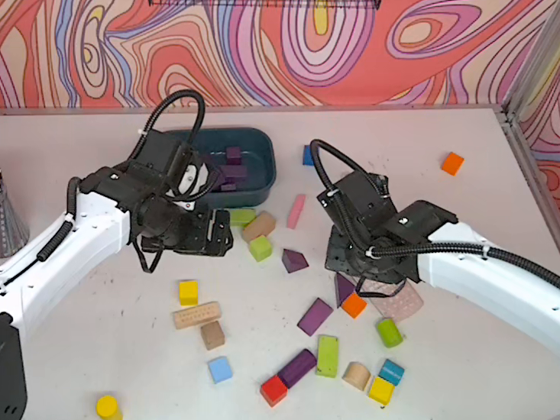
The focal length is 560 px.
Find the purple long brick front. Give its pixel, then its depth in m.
(304, 360), 0.861 m
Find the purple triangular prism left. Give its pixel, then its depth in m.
(292, 261), 0.965 m
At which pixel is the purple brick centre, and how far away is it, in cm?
(318, 312), 92.6 cm
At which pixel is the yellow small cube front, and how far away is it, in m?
(381, 391), 0.846 m
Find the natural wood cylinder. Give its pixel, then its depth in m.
(357, 373), 0.861 m
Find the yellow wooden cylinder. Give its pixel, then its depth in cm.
(108, 407), 78.8 cm
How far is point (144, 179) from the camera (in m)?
0.675
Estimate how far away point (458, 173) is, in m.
1.119
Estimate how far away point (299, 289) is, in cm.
96.4
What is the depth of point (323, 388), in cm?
85.6
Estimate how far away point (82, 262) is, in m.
0.543
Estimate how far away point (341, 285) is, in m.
0.938
